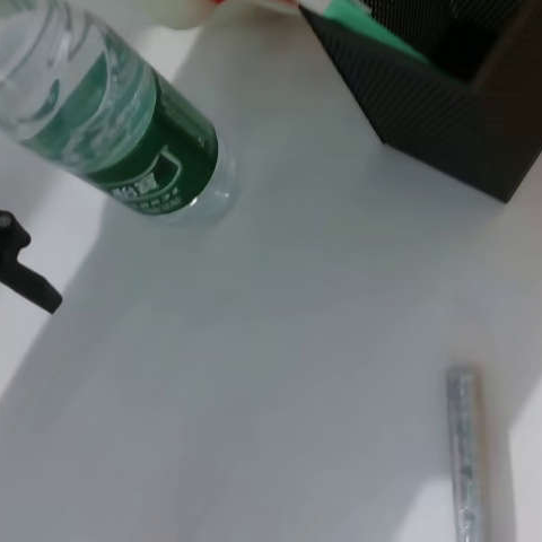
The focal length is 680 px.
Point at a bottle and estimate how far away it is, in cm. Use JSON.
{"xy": [50, 73], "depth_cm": 24.9}
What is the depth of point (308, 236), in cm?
33.7
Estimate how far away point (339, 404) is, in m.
0.31
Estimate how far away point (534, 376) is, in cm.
28.3
